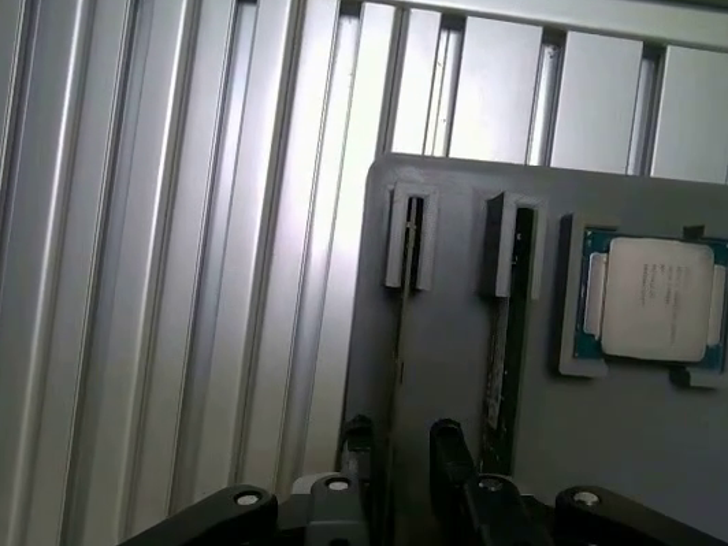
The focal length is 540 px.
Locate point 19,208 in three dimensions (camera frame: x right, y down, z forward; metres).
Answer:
(-0.132, -0.025, 0.204)

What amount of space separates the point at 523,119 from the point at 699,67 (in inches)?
2.85

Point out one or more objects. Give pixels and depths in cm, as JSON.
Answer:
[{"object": "ribbed silver table", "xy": [126, 289], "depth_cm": 20.4}, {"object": "square processor", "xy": [657, 297], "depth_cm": 18.7}, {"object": "flat grey holder plate", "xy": [632, 453], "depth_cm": 20.0}]

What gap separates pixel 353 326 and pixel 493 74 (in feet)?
0.362

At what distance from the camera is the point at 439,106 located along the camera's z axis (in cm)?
20.9

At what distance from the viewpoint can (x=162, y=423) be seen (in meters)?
0.203

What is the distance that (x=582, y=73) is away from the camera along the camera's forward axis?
0.209 metres

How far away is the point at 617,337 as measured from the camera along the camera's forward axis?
0.187 meters

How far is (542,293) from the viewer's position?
0.199 meters

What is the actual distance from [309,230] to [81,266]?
89 mm

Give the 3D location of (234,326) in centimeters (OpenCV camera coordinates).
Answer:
(-4.9, 2.0, 20.4)

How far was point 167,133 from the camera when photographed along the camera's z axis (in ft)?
0.672

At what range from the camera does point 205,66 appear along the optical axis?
0.677 ft

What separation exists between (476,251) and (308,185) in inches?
2.68

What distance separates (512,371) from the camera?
17.7 centimetres
